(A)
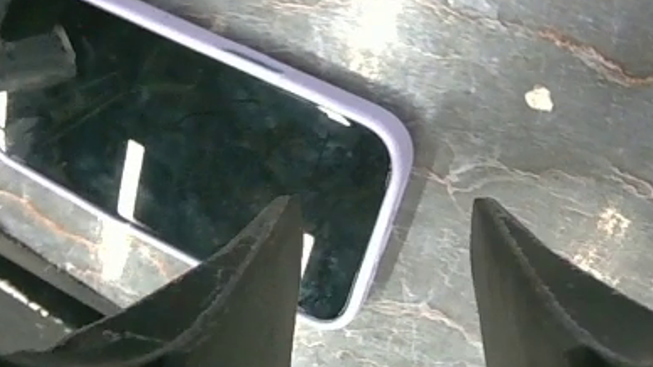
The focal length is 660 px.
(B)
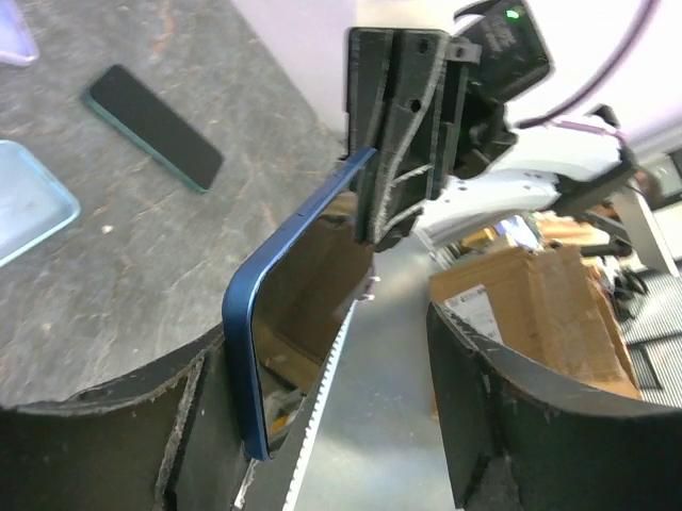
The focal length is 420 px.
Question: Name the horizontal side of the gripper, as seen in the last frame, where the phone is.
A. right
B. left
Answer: B

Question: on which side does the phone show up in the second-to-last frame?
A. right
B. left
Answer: B

